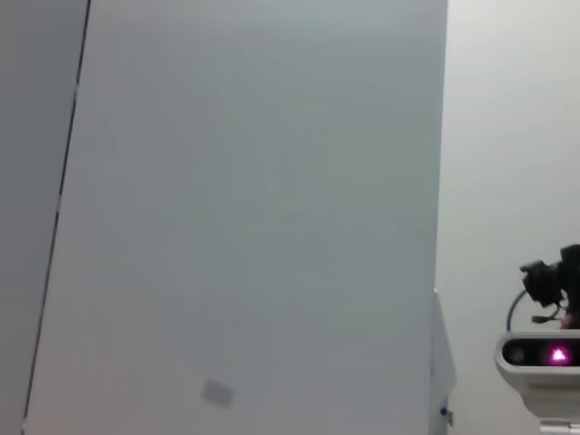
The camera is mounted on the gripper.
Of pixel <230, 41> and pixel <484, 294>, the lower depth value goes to pixel <230, 41>.
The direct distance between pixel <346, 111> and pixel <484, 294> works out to 177.2 cm.
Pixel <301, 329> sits 77.8 cm from the camera.
